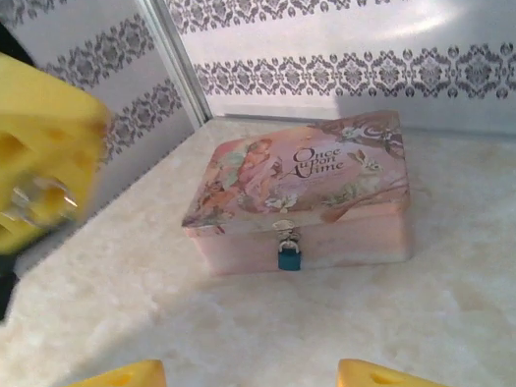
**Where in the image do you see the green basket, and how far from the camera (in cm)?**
The camera can't see the green basket from here.

**Give the pixel coordinates of a pink printed box.**
(327, 180)

